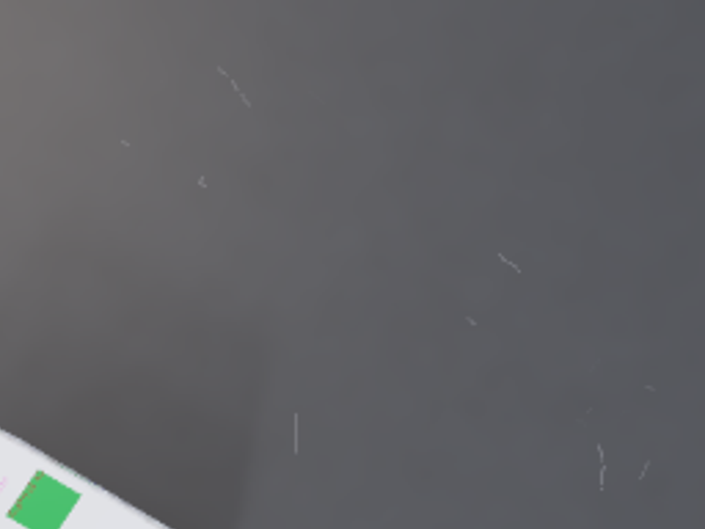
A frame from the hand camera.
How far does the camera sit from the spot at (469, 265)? Approx. 13.2 in.
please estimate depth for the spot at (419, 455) Approx. 12.3 in.
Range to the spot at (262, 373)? Approx. 12.3 in.
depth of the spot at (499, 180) Approx. 13.7 in.
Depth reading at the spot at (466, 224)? Approx. 13.4 in.
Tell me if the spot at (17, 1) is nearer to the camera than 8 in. No.
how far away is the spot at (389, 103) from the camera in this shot Approx. 13.8 in.
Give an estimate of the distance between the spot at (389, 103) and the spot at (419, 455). Approx. 5.4 in.
